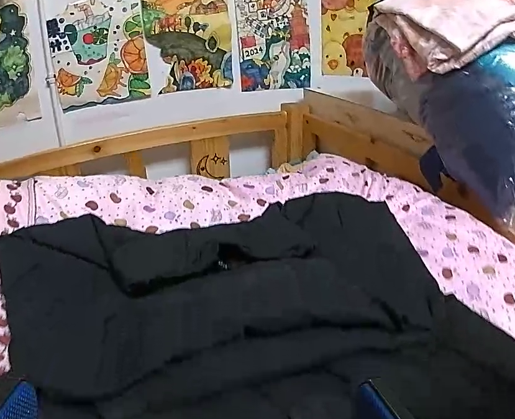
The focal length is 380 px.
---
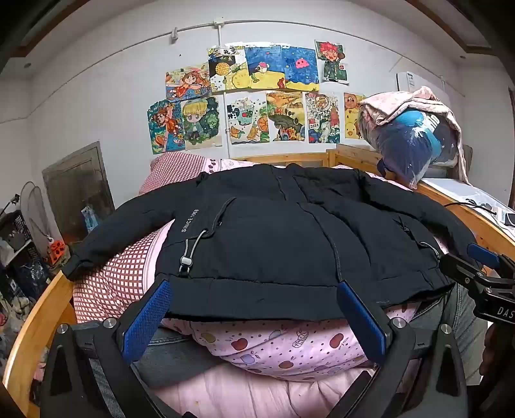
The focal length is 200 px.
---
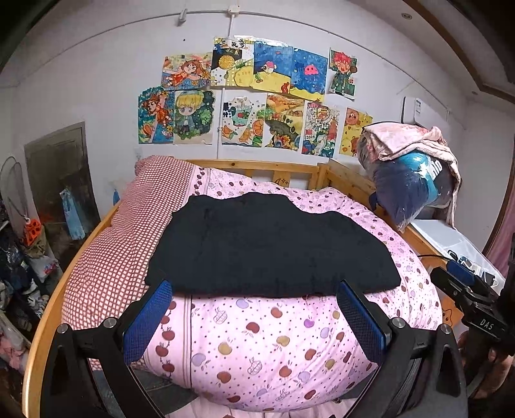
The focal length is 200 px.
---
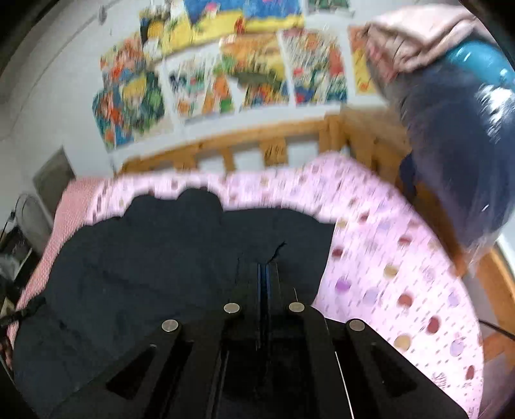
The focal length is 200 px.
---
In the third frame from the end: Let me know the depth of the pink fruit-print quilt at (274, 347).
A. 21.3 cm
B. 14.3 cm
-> A
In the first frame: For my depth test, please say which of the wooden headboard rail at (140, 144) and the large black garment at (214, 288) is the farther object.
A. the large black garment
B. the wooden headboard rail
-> B
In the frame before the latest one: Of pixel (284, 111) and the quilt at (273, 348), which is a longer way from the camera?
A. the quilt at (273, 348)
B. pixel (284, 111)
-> B
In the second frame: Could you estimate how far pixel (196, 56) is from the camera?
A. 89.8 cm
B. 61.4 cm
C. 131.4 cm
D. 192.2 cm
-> A
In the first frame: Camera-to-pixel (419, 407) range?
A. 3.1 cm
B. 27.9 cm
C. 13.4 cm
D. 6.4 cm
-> B
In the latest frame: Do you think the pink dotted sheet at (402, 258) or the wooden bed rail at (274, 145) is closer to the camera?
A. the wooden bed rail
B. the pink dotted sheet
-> B
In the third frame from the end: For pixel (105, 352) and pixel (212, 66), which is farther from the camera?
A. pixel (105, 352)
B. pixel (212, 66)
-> B
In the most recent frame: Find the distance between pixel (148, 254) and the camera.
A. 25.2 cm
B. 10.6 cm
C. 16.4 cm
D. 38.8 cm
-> A
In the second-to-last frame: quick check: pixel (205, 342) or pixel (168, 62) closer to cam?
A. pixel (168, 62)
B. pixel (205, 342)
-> B
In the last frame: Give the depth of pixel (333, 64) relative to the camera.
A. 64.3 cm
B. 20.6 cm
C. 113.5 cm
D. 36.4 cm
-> A
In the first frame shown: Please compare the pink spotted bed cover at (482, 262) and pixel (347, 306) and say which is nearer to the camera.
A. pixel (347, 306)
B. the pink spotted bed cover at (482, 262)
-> A
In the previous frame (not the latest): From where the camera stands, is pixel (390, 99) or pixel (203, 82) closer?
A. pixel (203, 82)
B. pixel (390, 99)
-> A
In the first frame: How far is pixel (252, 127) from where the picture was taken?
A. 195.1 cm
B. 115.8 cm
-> B
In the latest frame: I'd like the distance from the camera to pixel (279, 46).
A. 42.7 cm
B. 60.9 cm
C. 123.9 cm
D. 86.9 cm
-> B
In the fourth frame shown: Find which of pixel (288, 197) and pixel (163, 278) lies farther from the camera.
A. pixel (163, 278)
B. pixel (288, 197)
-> B
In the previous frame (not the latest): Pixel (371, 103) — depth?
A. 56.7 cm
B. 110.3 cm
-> B
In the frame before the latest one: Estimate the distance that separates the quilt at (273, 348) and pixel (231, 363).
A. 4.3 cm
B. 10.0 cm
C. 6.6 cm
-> C
